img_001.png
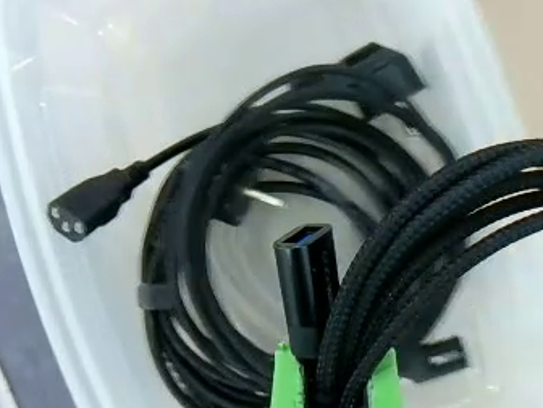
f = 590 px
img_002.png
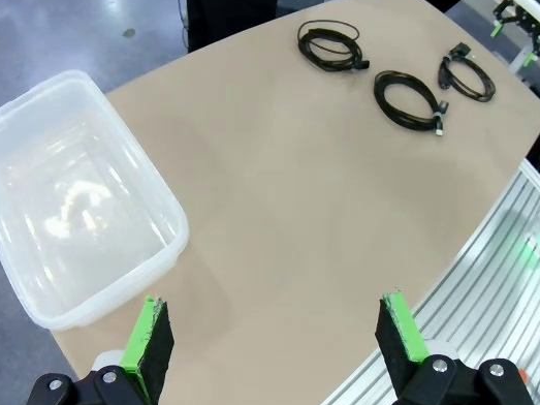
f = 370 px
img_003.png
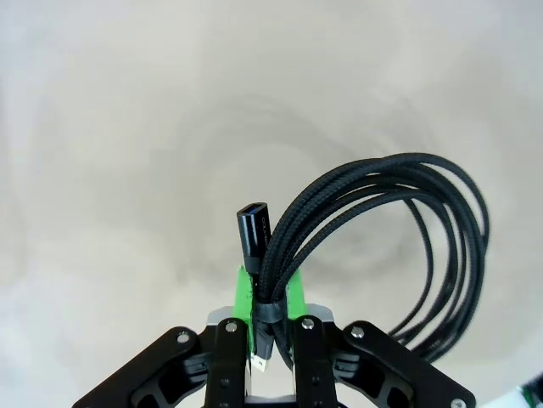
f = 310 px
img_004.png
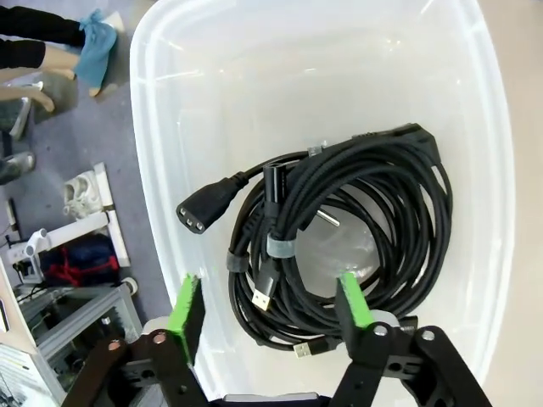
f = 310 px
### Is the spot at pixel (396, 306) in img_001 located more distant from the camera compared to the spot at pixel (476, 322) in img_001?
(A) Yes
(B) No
B

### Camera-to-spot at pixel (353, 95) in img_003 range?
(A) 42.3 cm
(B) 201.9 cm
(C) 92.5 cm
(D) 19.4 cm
D

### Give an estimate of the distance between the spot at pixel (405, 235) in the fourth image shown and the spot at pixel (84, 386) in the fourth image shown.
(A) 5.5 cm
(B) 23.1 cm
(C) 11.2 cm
B

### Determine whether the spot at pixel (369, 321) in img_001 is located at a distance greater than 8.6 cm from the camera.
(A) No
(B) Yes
B

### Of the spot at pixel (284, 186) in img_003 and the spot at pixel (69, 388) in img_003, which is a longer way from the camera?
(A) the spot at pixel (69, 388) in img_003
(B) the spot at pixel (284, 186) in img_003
A

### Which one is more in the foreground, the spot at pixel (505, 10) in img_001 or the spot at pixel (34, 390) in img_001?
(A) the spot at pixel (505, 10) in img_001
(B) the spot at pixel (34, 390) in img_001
A

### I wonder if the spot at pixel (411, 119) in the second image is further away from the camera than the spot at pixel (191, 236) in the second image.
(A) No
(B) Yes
B

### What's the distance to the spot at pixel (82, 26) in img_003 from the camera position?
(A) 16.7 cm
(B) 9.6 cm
A

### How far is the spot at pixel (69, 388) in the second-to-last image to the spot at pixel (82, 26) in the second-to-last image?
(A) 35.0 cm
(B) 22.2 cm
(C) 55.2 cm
A

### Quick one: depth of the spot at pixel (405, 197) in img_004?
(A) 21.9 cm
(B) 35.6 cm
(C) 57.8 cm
A

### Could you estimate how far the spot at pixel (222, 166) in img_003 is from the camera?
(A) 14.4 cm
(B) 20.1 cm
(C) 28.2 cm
B

